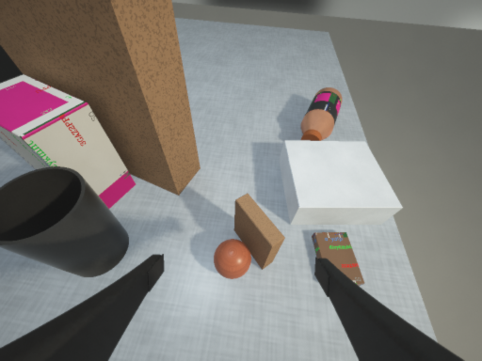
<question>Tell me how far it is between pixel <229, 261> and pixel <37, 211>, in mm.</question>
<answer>185 millimeters.</answer>
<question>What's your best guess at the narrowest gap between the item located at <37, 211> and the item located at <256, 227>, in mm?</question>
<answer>122 millimeters.</answer>
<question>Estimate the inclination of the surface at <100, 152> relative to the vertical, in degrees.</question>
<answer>0°.</answer>
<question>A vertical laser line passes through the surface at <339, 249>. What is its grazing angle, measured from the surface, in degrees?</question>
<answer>90°.</answer>
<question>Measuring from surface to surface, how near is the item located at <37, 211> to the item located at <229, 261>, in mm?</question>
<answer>102 millimeters.</answer>
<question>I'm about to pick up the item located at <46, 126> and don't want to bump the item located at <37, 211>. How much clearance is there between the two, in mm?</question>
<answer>8 millimeters.</answer>
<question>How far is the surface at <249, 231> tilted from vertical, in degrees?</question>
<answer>0°.</answer>
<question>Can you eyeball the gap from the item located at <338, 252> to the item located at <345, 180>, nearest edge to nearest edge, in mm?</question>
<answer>15 millimeters.</answer>
